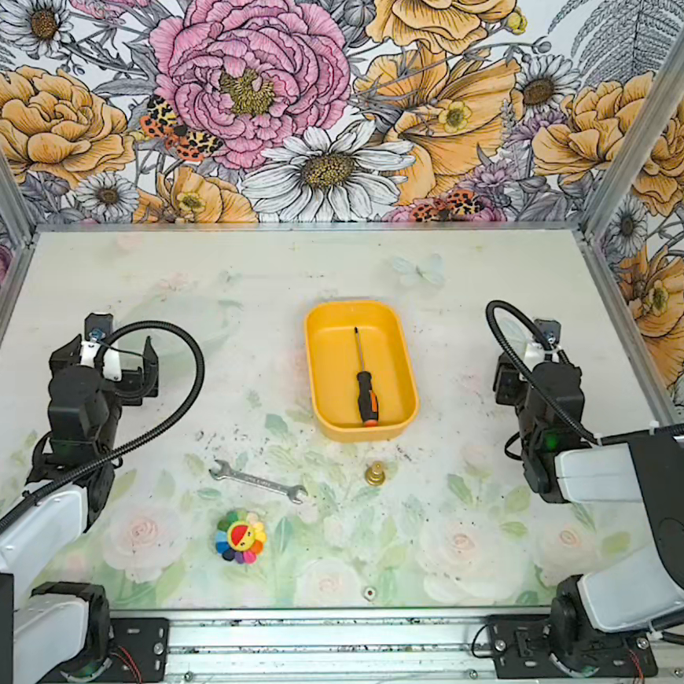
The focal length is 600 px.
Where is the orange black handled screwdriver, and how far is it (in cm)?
(369, 406), 94.2 cm
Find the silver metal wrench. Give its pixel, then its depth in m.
(225, 472), 0.901 m
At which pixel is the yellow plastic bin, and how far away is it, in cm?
(386, 344), 105.6 cm
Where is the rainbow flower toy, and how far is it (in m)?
(240, 532), 0.832 m
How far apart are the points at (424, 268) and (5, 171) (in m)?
0.837
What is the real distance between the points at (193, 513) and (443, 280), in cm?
62.8
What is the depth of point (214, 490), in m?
0.892
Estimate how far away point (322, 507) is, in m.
0.875
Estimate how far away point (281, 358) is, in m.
1.042
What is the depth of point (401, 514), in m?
0.869
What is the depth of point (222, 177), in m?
1.187
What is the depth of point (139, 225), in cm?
129.0
